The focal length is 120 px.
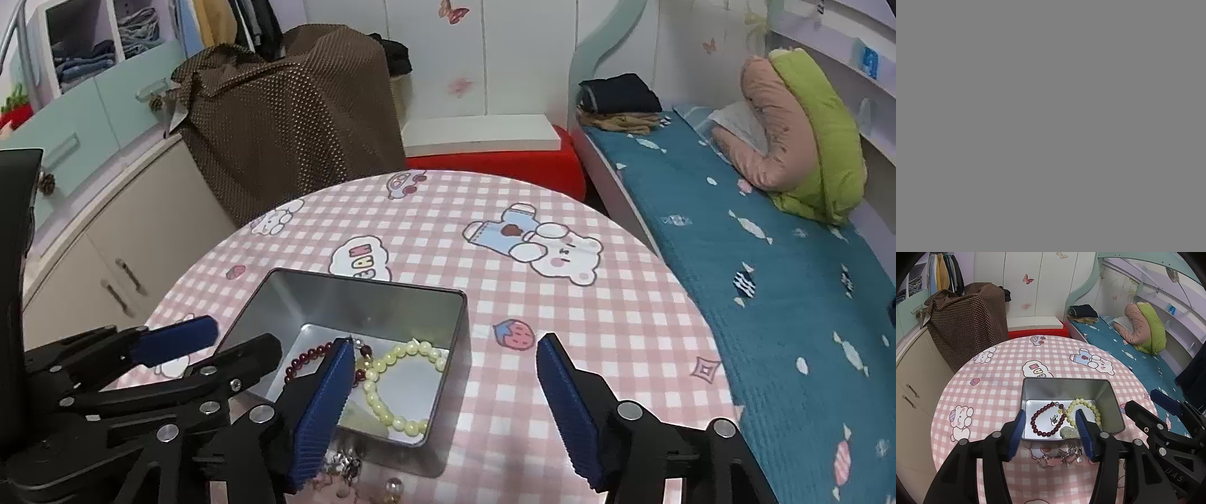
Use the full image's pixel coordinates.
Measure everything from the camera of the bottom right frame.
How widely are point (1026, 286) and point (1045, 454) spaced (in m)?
1.500

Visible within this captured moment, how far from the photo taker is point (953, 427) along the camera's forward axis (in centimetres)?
16.5

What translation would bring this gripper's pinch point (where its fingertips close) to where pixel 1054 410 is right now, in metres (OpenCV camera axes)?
(0.005, 0.018, 0.088)

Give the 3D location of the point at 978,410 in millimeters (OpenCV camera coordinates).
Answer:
(-144, 56, 202)

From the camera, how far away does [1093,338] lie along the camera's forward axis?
103.7cm

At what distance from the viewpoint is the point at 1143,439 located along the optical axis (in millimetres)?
186

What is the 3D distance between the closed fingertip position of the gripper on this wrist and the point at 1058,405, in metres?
0.097

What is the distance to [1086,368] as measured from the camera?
312 millimetres

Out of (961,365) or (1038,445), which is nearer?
(1038,445)

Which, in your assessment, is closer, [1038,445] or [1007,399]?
[1038,445]

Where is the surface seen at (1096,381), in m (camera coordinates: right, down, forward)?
(0.077, -0.001, 0.195)

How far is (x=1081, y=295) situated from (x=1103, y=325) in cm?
48.1

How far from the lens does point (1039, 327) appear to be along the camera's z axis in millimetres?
1187

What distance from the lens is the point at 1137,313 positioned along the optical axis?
947mm

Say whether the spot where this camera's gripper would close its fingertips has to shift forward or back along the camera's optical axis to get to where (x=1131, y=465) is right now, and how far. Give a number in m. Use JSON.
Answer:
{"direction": "back", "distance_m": 0.083}

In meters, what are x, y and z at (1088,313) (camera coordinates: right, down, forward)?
(0.435, -0.802, 1.194)

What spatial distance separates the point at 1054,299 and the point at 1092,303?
544 millimetres

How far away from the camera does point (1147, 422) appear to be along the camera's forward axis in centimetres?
7.9

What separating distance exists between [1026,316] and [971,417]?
1.459 meters

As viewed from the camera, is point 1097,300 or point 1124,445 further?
point 1097,300

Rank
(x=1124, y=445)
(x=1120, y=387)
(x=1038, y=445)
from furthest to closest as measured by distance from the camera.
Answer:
(x=1120, y=387)
(x=1038, y=445)
(x=1124, y=445)

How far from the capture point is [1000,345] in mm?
343

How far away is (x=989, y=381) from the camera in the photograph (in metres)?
0.250

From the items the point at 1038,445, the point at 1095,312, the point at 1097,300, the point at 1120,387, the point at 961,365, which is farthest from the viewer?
the point at 1097,300

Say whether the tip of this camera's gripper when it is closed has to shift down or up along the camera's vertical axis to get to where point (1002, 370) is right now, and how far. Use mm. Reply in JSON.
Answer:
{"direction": "up", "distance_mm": 62}

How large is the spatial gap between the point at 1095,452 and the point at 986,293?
0.888 metres

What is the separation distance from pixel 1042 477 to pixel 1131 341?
143.8 centimetres
